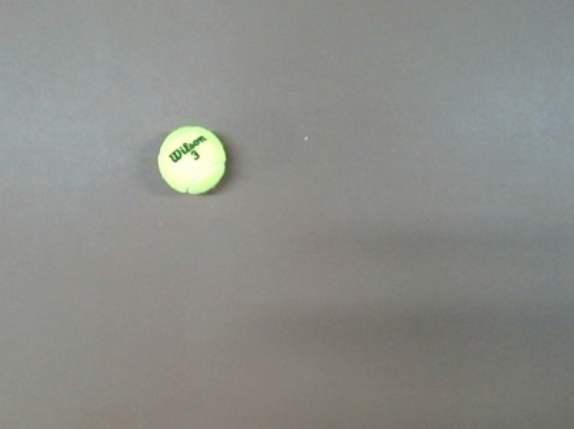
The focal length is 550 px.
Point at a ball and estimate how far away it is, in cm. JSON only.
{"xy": [192, 152], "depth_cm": 54.4}
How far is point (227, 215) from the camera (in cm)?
60.9
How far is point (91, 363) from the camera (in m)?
0.65
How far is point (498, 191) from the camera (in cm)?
59.0
